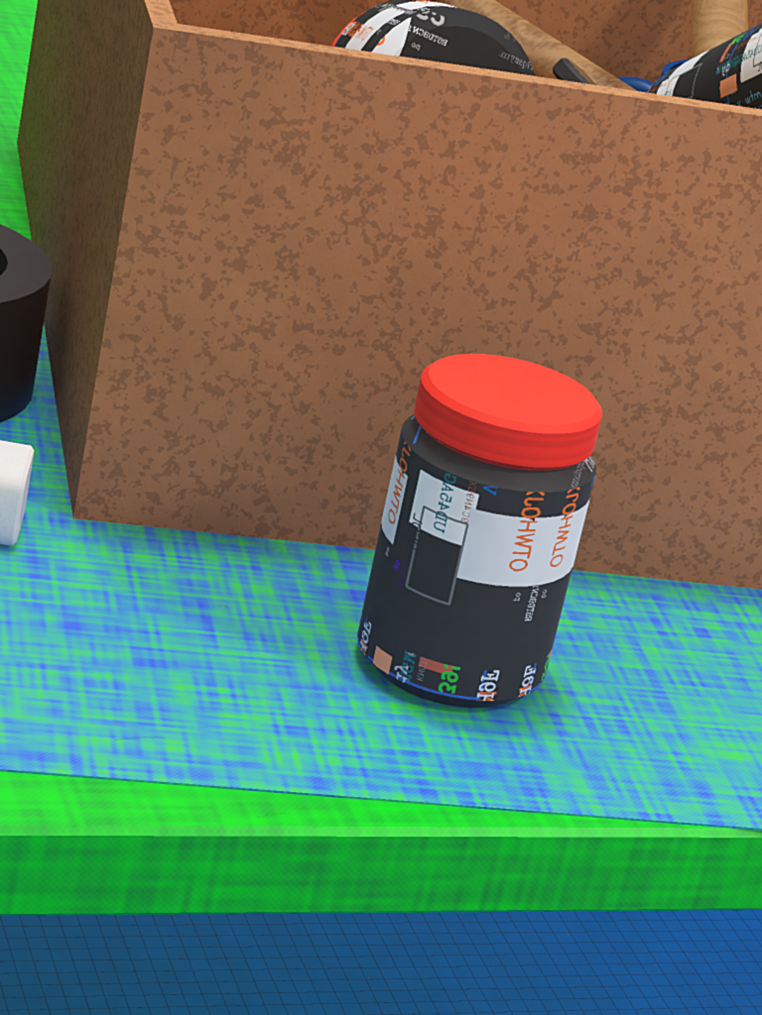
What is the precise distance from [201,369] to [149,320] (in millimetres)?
25

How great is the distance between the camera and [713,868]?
0.799m

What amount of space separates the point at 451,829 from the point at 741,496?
0.224 m

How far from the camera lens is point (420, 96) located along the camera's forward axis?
33.65 inches

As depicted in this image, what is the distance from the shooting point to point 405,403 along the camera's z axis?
901 millimetres

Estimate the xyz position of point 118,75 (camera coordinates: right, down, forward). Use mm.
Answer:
(-88, -145, 904)

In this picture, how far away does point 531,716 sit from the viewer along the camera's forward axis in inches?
32.86

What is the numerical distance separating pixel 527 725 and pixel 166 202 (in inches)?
7.93

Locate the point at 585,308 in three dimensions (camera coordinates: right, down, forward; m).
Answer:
(0.068, -0.066, 0.897)

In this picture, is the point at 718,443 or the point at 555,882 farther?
the point at 718,443

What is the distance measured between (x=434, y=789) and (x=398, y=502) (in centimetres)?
9.1

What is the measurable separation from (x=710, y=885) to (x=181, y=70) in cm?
29.8

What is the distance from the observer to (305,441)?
0.901 meters

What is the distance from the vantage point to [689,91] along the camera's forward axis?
1.015 meters

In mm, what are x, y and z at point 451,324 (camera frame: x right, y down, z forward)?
(23, -61, 891)

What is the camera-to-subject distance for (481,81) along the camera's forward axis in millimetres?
856

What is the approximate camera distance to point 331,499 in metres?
0.912

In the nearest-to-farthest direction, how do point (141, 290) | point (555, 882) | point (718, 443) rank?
point (555, 882) → point (141, 290) → point (718, 443)

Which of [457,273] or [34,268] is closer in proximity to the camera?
[457,273]

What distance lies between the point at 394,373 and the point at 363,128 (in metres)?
0.086

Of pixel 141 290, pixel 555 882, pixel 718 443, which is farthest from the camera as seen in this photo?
pixel 718 443

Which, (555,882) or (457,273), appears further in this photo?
(457,273)

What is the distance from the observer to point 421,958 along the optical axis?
219.5 cm
